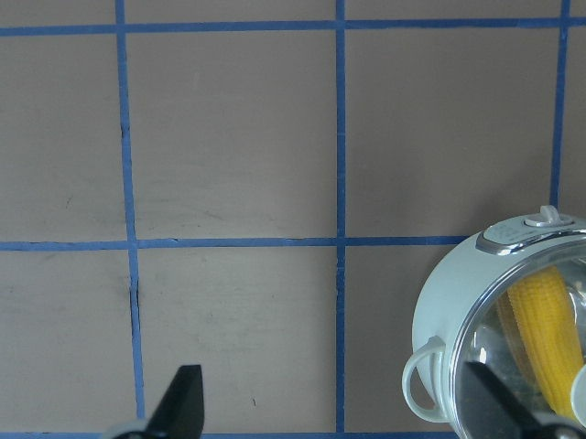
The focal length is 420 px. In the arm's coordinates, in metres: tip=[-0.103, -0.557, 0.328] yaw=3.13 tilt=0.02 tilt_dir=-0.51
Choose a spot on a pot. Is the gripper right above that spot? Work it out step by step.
Pot: pixel (444, 303)
Where the gripper would land: (311, 243)
Gap right in the image ~ 0.124 m
Gap up in the image ~ -0.045 m
Image right, in the arm's axes = (cos(yaw), sin(yaw)) = (cos(3.13), sin(3.13)) = (-1.000, 0.012)
Image up, in the arm's axes = (-sin(yaw), cos(yaw)) = (-0.012, -1.000)
Move = gap right * image right + gap up * image up = 0.124 * (-1.000, 0.012) + (-0.045) * (-0.012, -1.000) = (-0.123, 0.046) m
Goal = tip + move = (-0.103, -0.557) + (-0.123, 0.046) = (-0.226, -0.511) m
Length of the move = sqrt((-0.123)**2 + 0.046**2) = 0.131 m
Lined up (within 0.02 m)? 0.131 >= 0.02, so no
